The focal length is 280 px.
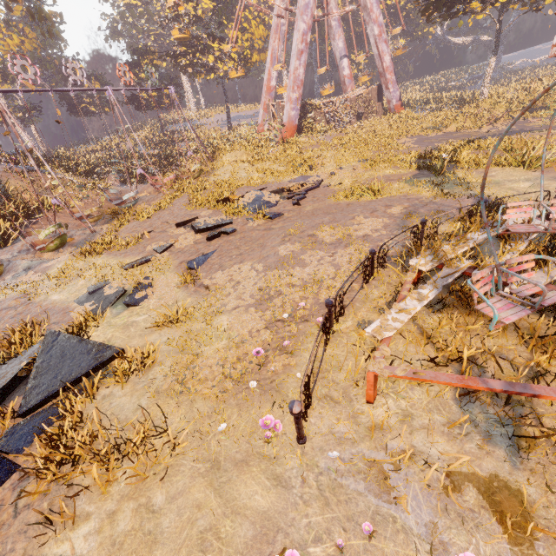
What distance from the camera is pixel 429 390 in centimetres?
391

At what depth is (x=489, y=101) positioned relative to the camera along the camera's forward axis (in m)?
27.9

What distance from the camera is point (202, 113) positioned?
62812mm

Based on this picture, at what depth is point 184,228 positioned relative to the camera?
12.3 metres

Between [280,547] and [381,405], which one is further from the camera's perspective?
[381,405]

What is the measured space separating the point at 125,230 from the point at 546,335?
1480 centimetres

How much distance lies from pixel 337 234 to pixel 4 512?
837cm

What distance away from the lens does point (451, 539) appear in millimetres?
2629

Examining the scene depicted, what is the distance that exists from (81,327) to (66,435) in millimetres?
2971

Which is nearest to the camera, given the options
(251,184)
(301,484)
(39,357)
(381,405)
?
(301,484)

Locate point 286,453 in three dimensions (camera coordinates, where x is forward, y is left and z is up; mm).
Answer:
(3281, -97, -2076)

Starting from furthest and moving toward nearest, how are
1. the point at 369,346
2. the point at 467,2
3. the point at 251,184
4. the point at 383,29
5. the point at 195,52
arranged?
1. the point at 195,52
2. the point at 383,29
3. the point at 467,2
4. the point at 251,184
5. the point at 369,346

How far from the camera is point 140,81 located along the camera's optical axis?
135 feet

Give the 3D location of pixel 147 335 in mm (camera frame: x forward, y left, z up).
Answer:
(6375, 2998, -1325)

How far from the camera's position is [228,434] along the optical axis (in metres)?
3.80

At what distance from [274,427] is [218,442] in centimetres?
80

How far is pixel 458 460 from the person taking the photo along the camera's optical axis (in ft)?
9.57

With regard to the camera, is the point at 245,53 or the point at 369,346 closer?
the point at 369,346

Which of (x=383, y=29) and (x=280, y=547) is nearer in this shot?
(x=280, y=547)

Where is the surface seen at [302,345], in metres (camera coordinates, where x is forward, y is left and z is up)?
(4.96, -0.44, -1.20)

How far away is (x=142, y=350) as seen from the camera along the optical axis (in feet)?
19.5

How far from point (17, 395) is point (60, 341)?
1144mm

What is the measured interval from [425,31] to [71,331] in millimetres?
69823
